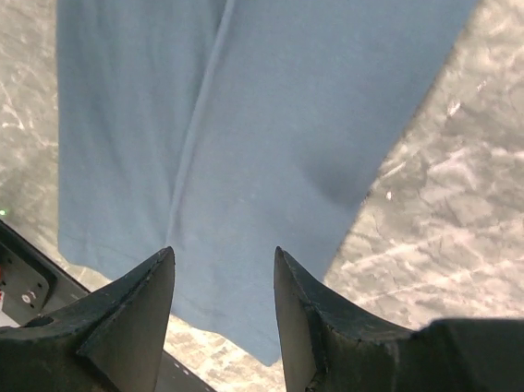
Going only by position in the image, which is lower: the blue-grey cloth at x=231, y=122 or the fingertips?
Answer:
the fingertips
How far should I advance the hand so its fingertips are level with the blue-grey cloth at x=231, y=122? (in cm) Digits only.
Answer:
10.9
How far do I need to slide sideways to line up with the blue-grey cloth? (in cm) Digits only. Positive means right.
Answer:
0.2
